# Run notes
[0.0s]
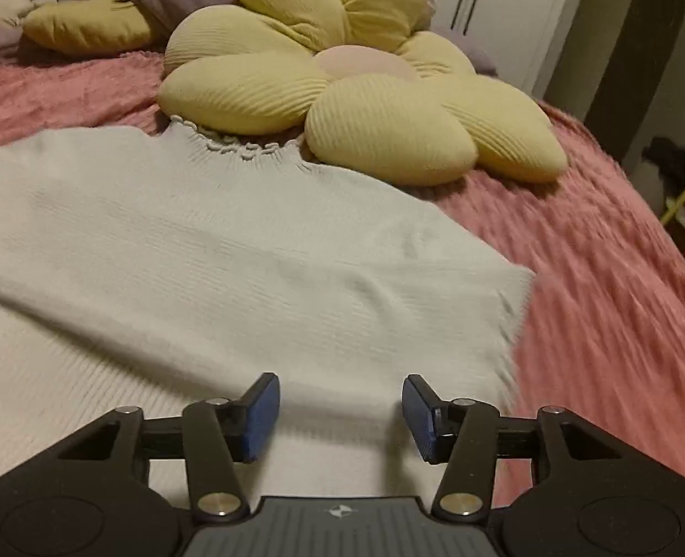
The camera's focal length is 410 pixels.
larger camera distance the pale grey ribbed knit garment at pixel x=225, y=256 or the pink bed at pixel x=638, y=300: the pink bed
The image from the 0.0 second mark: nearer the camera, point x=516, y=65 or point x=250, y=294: point x=250, y=294
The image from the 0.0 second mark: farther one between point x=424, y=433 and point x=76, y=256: point x=76, y=256
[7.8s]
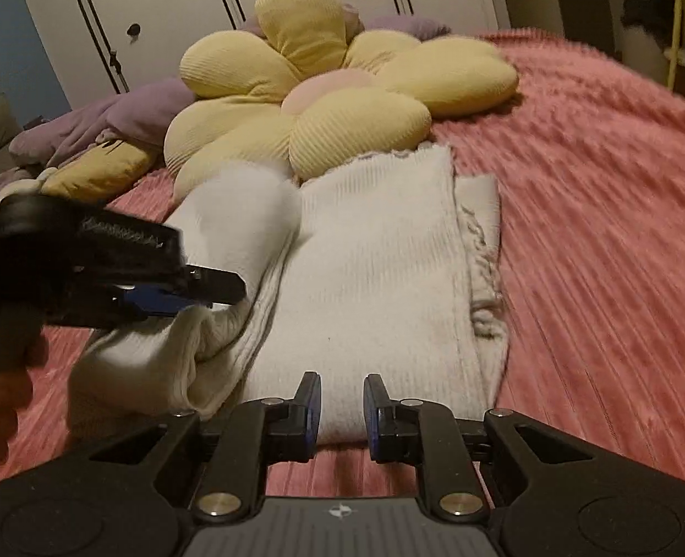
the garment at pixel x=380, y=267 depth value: 255 mm
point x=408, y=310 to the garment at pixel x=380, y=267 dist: 47 mm
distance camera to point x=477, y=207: 263 mm
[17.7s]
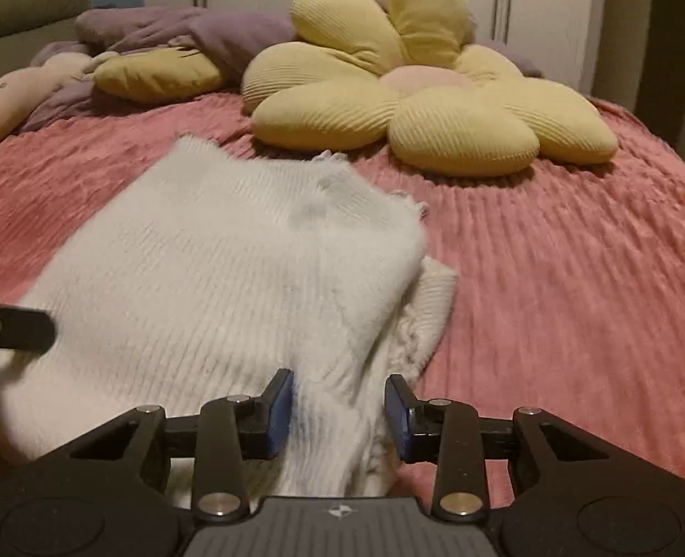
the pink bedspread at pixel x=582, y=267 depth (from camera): 246 mm
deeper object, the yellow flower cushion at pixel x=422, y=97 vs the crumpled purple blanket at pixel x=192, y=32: the crumpled purple blanket
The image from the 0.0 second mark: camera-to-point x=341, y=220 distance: 259 mm
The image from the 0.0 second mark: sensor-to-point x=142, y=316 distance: 175 mm
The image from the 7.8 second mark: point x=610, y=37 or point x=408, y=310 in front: point x=408, y=310
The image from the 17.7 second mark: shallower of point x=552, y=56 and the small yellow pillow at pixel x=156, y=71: the small yellow pillow at pixel x=156, y=71
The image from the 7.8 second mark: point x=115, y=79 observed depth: 1870 mm
